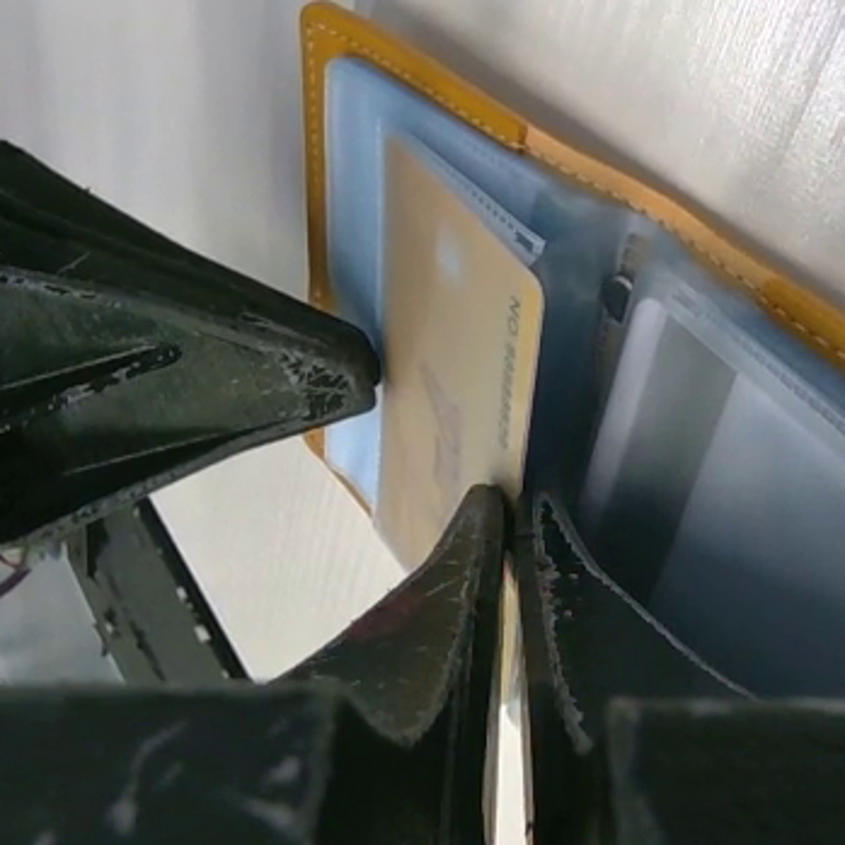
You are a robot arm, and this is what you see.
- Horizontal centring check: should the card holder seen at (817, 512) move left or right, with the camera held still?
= left
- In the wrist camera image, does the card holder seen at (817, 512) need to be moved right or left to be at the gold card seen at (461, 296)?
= left
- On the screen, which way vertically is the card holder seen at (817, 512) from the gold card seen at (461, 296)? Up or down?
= down
